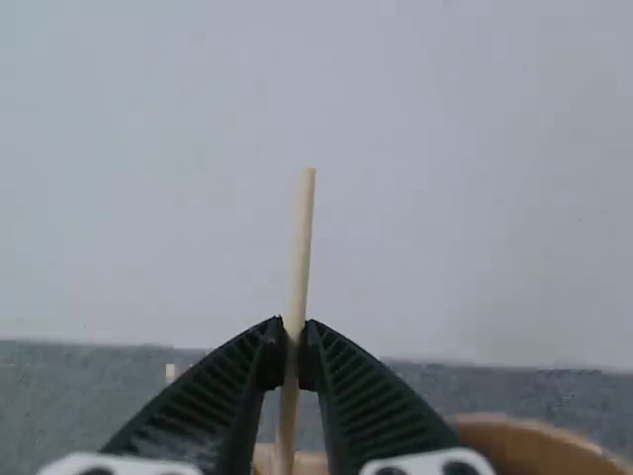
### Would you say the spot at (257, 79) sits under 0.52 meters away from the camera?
yes

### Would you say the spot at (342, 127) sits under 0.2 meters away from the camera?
no

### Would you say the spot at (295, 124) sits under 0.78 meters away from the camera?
yes

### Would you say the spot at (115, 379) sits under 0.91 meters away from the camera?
yes

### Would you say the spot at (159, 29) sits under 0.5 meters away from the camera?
yes

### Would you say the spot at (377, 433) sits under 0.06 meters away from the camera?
no

